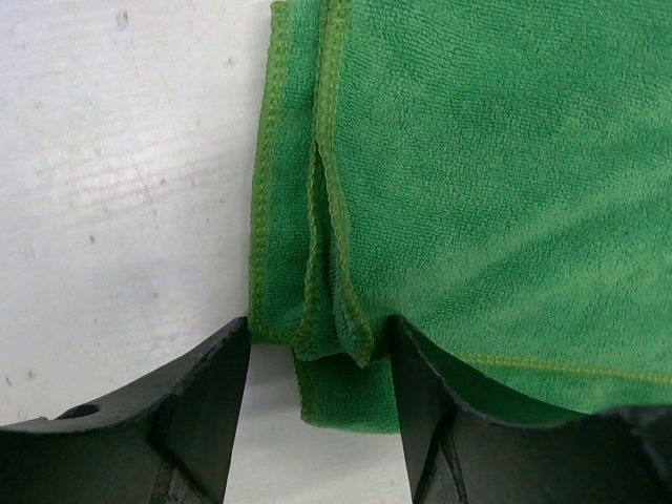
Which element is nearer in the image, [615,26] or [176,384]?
[176,384]

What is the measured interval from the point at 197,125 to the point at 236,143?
0.014 m

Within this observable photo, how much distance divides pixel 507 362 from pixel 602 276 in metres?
0.049

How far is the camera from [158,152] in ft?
0.443

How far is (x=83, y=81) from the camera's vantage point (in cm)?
12.8

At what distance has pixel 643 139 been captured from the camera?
5.84 inches

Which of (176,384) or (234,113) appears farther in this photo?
(234,113)

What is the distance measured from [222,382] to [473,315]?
0.294 feet

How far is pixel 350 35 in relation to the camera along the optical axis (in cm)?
12.8

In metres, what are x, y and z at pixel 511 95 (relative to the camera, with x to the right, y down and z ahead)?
(0.058, -0.055, 0.139)

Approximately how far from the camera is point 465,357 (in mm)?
152

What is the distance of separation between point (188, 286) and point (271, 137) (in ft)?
0.196

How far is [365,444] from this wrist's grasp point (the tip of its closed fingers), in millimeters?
58

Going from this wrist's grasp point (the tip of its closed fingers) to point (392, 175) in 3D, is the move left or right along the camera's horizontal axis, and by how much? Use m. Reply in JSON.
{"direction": "right", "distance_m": 0.025}

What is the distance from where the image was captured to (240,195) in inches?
5.56

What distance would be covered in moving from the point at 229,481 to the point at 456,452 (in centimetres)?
12.5

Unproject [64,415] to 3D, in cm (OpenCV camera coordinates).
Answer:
(-4.9, 2.8, 7.1)

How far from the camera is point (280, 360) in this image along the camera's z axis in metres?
0.154

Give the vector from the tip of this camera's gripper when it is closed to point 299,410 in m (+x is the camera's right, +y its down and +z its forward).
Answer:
(-0.009, 0.036, 0.011)

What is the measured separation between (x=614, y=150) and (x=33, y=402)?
22.9 centimetres

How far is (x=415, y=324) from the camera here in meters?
0.146

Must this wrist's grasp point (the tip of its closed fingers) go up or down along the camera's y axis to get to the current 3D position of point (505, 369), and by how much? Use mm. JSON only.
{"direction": "down", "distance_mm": 19}

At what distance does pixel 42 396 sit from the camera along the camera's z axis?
14.5 cm

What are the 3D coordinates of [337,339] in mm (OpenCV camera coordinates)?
(-2, 29, 139)
